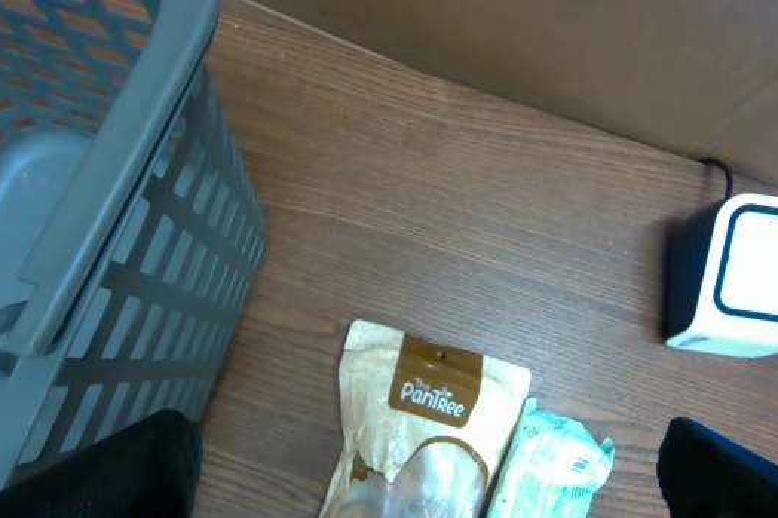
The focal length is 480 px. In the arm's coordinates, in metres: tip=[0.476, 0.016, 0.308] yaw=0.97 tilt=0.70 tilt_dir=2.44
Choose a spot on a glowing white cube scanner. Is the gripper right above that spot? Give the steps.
Glowing white cube scanner: at (749, 251)
Going straight down, the gripper lands at: (391, 401)
Gap right in the picture ≈ 0.263 m
Gap up in the picture ≈ 0.112 m
Picture right, in the arm's axes = (cos(yaw), sin(yaw)) = (cos(0.97), sin(0.97)) = (0.565, 0.825)
Picture up, in the arm's axes = (-sin(yaw), cos(yaw)) = (-0.825, 0.565)
Move = gap right × picture right + gap up × picture up = 0.263 × (0.565, 0.825) + 0.112 × (-0.825, 0.565) = (0.056, 0.280) m
Target = tip + move = (0.476, 0.016) + (0.056, 0.280) = (0.532, 0.296) m
Length of the move = √(0.056² + 0.280²) = 0.286 m
Lined up (within 0.02 m)? 0.286 ≥ 0.02, so no
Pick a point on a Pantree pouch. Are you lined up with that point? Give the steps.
Pantree pouch: at (432, 395)
Going straight down, the gripper lands at: (391, 401)
Gap right in the picture ≈ 0.031 m
Gap up in the picture ≈ 0.004 m
Picture right, in the arm's axes = (cos(yaw), sin(yaw)) = (cos(0.97), sin(0.97)) = (0.565, 0.825)
Picture up, in the arm's axes = (-sin(yaw), cos(yaw)) = (-0.825, 0.565)
Move = gap right × picture right + gap up × picture up = 0.031 × (0.565, 0.825) + 0.004 × (-0.825, 0.565) = (0.014, 0.028) m
Target = tip + move = (0.476, 0.016) + (0.014, 0.028) = (0.490, 0.044) m
Length of the move = √(0.014² + 0.028²) = 0.031 m
Lined up (within 0.02 m)? 0.031 ≥ 0.02, so no
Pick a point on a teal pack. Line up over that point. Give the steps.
Teal pack: at (559, 465)
Going straight down, the gripper lands at: (391, 401)
Gap right in the picture ≈ 0.131 m
Gap up in the picture ≈ -0.047 m
Picture right, in the arm's axes = (cos(yaw), sin(yaw)) = (cos(0.97), sin(0.97)) = (0.565, 0.825)
Picture up, in the arm's axes = (-sin(yaw), cos(yaw)) = (-0.825, 0.565)
Move = gap right × picture right + gap up × picture up = 0.131 × (0.565, 0.825) + (-0.047) × (-0.825, 0.565) = (0.113, 0.082) m
Target = tip + move = (0.476, 0.016) + (0.113, 0.082) = (0.589, 0.098) m
Length of the move = √(0.113² + 0.082²) = 0.140 m
Lined up to begin with (within 0.02 m)? 0.140 ≥ 0.02, so no
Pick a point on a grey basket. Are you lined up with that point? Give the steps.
Grey basket: at (109, 223)
Going straight down, the gripper lands at: (391, 401)
Gap right in the picture ≈ -0.095 m
Gap up in the picture ≈ 0.057 m
Picture right, in the arm's axes = (cos(yaw), sin(yaw)) = (cos(0.97), sin(0.97)) = (0.565, 0.825)
Picture up, in the arm's axes = (-sin(yaw), cos(yaw)) = (-0.825, 0.565)
Move = gap right × picture right + gap up × picture up = -0.095 × (0.565, 0.825) + 0.057 × (-0.825, 0.565) = (-0.101, -0.046) m
Target = tip + move = (0.476, 0.016) + (-0.101, -0.046) = (0.375, -0.030) m
Length of the move = √((-0.101)² + (-0.046)²) = 0.111 m
Lined up (within 0.02 m)? 0.111 ≥ 0.02, so no
